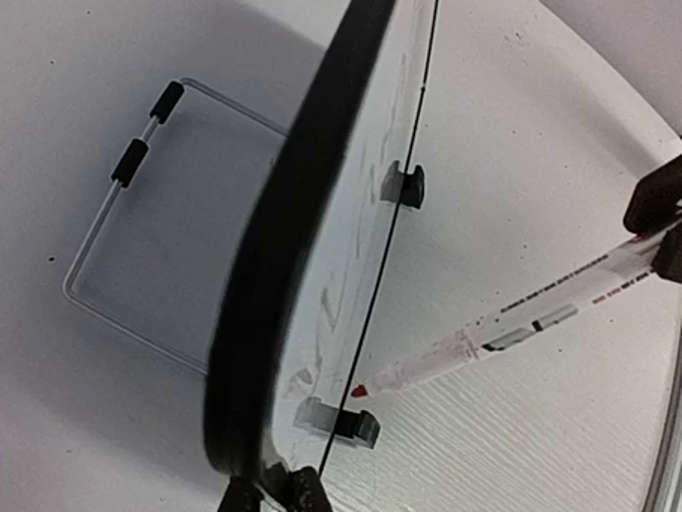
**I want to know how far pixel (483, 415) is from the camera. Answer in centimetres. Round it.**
29 centimeters.

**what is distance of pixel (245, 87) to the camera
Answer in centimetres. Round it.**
33 centimeters.

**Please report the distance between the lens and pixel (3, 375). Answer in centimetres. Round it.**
20 centimeters.

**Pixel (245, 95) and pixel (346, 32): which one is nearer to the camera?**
Pixel (346, 32).

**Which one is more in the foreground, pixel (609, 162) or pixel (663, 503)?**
Pixel (663, 503).

